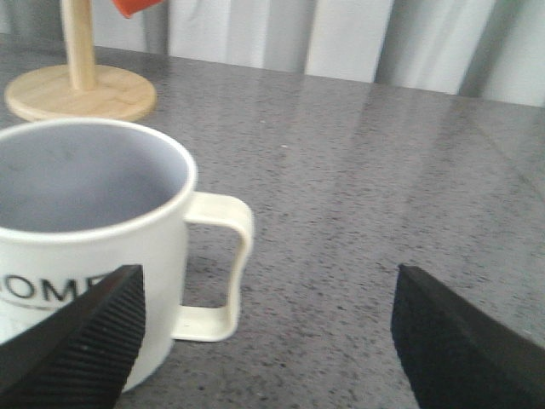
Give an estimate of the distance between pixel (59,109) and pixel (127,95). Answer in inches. 2.5 inches
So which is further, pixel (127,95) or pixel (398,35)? pixel (398,35)
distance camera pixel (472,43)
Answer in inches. 21.4 inches
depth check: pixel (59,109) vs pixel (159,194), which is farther pixel (59,109)
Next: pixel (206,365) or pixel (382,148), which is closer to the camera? pixel (206,365)
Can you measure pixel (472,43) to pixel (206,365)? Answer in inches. 20.7 inches
